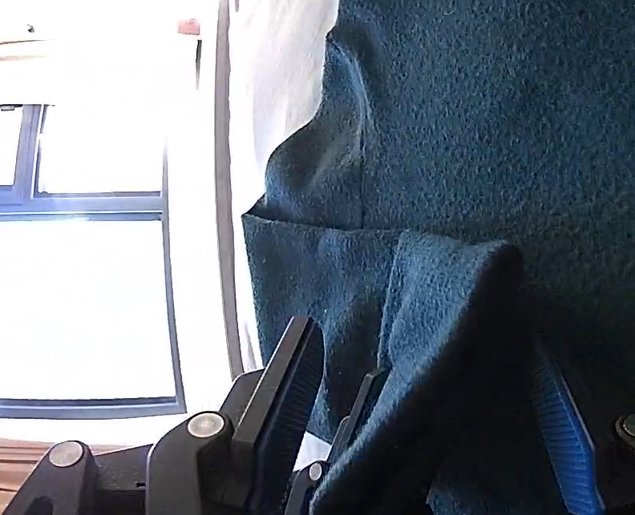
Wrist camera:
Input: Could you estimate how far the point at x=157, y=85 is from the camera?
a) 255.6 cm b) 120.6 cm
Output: a)
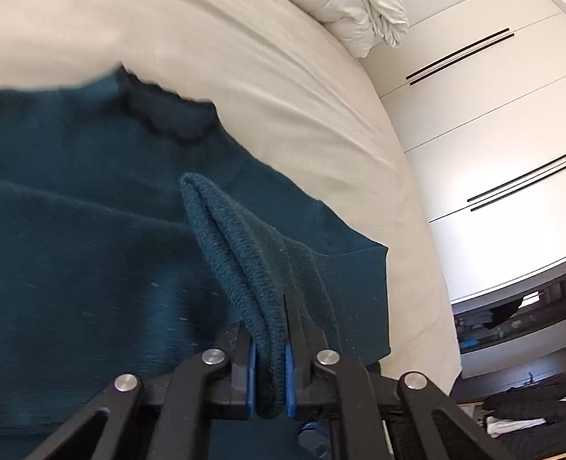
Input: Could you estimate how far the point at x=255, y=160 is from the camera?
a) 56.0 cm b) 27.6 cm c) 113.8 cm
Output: b)
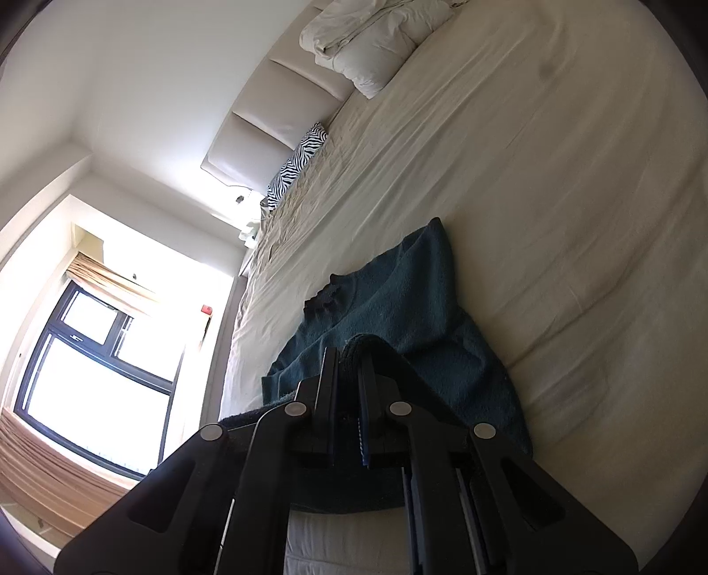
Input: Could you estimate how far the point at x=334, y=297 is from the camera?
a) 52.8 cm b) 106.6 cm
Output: a)
